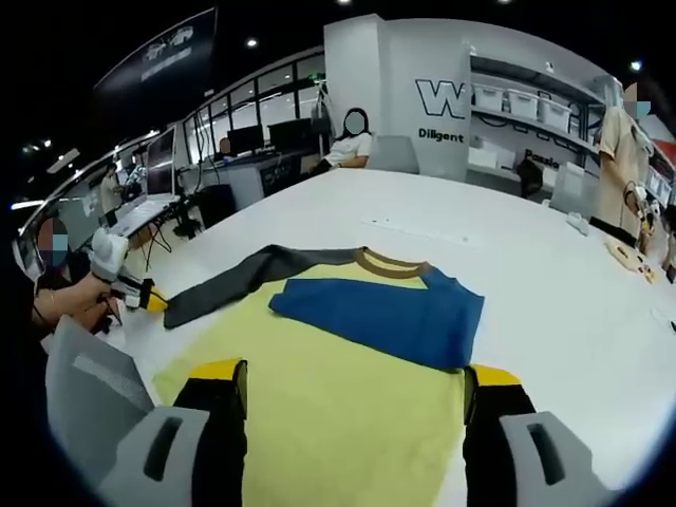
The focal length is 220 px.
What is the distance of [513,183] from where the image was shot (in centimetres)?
161.5

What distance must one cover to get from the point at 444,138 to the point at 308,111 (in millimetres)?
2248

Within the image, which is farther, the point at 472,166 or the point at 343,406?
the point at 472,166

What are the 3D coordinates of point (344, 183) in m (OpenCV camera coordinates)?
(-0.023, -0.334, 0.881)

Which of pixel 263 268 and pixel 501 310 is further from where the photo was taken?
pixel 263 268

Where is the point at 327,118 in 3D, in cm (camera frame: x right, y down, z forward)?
(-25.9, -167.3, 216.6)

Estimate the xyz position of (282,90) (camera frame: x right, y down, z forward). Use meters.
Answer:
(-1.203, -3.077, 2.919)

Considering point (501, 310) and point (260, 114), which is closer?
point (501, 310)

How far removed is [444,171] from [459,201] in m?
1.970

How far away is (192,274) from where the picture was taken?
408 mm

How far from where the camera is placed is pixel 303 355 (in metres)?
0.253

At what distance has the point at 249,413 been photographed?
186 mm

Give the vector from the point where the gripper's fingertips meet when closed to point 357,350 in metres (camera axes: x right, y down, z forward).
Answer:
(-0.003, 0.050, 0.129)

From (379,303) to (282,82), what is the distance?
4.300 meters

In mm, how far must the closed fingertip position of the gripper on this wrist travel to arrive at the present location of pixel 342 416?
119

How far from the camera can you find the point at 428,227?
51.8 centimetres

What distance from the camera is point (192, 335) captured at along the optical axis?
0.901 feet

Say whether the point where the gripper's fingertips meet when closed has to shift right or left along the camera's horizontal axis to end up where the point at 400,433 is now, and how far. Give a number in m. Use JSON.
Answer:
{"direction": "right", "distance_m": 0.038}

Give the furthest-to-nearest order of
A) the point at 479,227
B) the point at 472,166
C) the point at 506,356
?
the point at 472,166 > the point at 479,227 > the point at 506,356

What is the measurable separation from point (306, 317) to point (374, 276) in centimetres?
13.3

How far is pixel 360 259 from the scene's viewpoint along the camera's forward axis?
406 millimetres

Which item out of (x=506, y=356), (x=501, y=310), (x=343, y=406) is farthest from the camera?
(x=501, y=310)

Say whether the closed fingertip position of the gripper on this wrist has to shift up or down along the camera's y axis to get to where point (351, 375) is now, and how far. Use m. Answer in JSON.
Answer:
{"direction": "down", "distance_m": 0.071}

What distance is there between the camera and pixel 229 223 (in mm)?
622

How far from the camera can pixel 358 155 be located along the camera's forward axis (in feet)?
5.806

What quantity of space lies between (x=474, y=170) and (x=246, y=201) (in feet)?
7.604

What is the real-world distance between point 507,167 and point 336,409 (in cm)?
243.9
